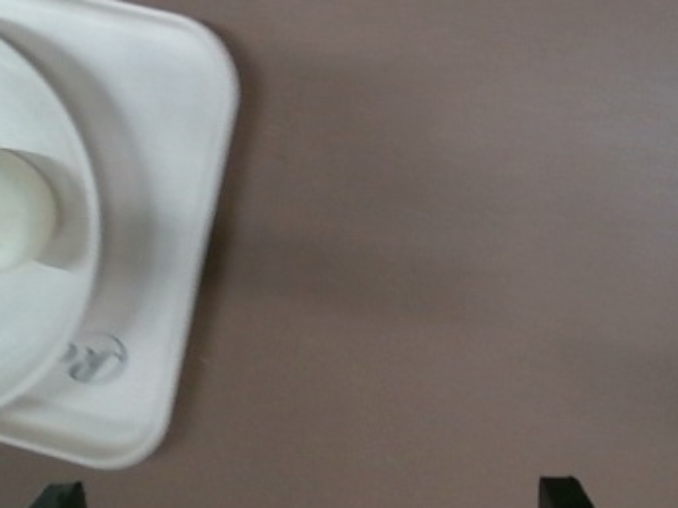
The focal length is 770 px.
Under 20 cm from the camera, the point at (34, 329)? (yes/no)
no
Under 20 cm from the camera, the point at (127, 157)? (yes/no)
no
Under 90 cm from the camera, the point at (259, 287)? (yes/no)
yes
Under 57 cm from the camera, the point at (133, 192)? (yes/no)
yes
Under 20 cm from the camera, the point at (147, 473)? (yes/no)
no
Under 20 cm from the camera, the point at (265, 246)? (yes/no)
no
